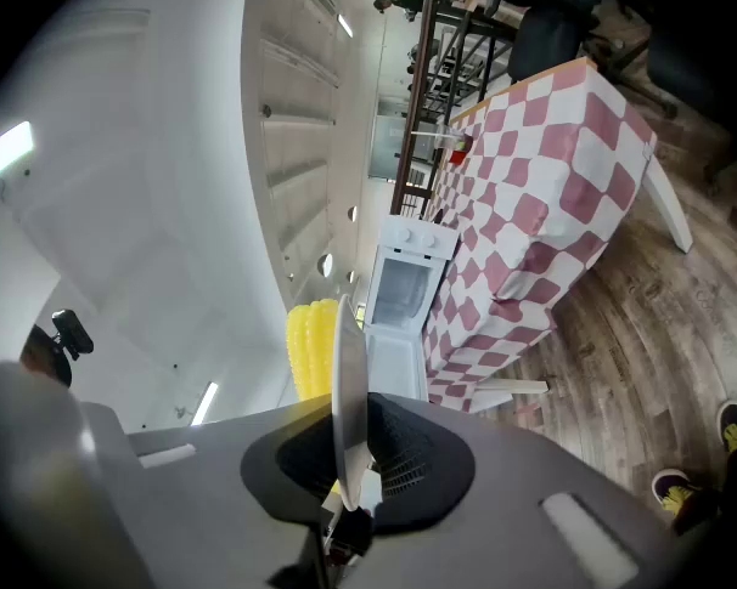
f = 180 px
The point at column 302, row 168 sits 3484 millimeters from the camera.
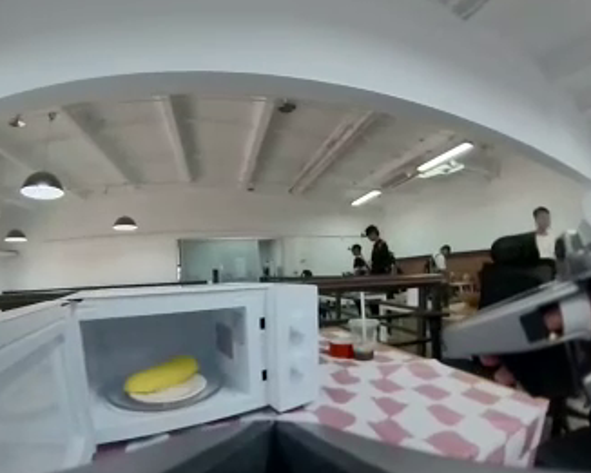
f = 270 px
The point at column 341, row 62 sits 1595 millimeters from the camera.
